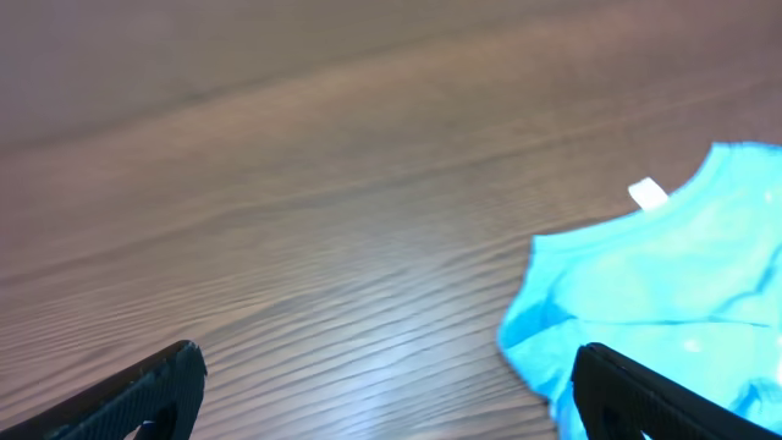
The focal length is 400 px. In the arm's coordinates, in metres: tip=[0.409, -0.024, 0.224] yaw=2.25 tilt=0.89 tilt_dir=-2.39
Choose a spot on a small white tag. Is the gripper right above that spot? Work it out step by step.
Small white tag: at (648, 193)
Spot straight below the gripper: (415, 396)
Gap right in the image ≈ 0.209 m
Gap up in the image ≈ 0.164 m
Image right, in the arm's axes = (cos(yaw), sin(yaw)) = (cos(2.25), sin(2.25)) = (-0.628, 0.778)
Image up, in the arm's axes = (-sin(yaw), cos(yaw)) = (-0.778, -0.628)
Move = gap right · image right + gap up · image up = 0.209 · (-0.628, 0.778) + 0.164 · (-0.778, -0.628) = (-0.259, 0.060) m
Target = tip + move = (0.409, -0.024) + (-0.259, 0.060) = (0.150, 0.036) m
Length of the move = √((-0.259)² + 0.060²) = 0.266 m
Lined up (within 0.02 m)? 0.266 ≥ 0.02, so no
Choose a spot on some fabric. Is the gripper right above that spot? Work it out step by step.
Fabric: at (653, 282)
Spot straight below the gripper: (415, 396)
Gap right in the image ≈ 0.192 m
Gap up in the image ≈ 0.084 m
Image right, in the arm's axes = (cos(yaw), sin(yaw)) = (cos(2.25), sin(2.25)) = (-0.628, 0.778)
Image up, in the arm's axes = (-sin(yaw), cos(yaw)) = (-0.778, -0.628)
Move = gap right · image right + gap up · image up = 0.192 · (-0.628, 0.778) + 0.084 · (-0.778, -0.628) = (-0.186, 0.097) m
Target = tip + move = (0.409, -0.024) + (-0.186, 0.097) = (0.223, 0.073) m
Length of the move = √((-0.186)² + 0.097²) = 0.210 m
Lined up (within 0.02 m)? 0.210 ≥ 0.02, so no
